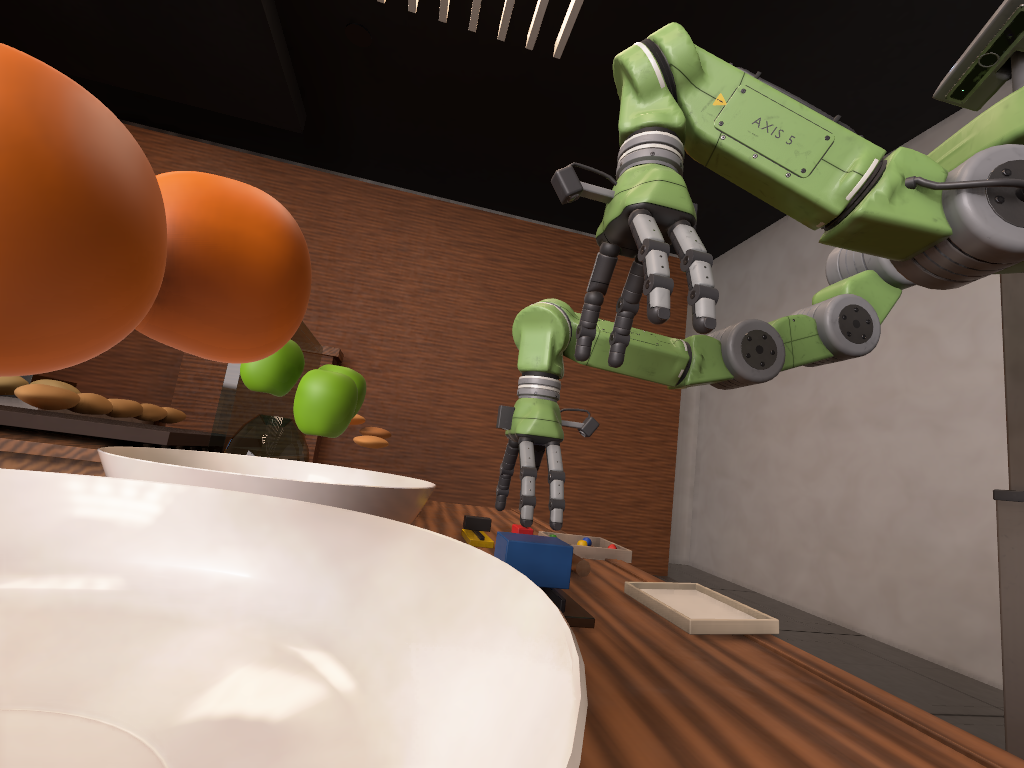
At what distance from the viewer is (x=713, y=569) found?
5.612 meters

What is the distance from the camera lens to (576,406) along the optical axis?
513.1 cm

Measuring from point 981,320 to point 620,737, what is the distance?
4.447 m

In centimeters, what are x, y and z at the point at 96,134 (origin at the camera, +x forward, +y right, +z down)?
(13.9, -12.1, -7.3)

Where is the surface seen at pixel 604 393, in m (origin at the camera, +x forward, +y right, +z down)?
(5.224, 1.008, 0.104)

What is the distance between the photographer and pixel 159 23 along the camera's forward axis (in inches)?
142.18

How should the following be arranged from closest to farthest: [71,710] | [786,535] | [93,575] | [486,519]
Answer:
[71,710] → [93,575] → [486,519] → [786,535]

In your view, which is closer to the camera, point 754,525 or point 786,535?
point 786,535

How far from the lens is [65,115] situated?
0.434 ft

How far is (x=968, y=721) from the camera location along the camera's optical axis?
2.377 metres

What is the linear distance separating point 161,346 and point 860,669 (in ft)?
19.216

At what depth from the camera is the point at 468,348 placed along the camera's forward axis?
4.950m

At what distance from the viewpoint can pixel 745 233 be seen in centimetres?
588.3

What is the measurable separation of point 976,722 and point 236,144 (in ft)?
25.070

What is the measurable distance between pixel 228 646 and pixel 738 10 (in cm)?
426.4

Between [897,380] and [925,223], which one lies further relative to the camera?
[897,380]

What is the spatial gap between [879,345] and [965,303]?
0.666 m

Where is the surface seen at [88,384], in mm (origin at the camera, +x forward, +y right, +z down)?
(4152, -3668, 4)

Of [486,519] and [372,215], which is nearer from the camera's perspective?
[486,519]

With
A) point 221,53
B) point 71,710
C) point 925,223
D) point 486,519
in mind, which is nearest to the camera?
point 71,710

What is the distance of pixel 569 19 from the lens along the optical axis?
2.742 meters

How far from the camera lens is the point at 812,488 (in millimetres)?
4468

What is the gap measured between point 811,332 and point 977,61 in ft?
1.480
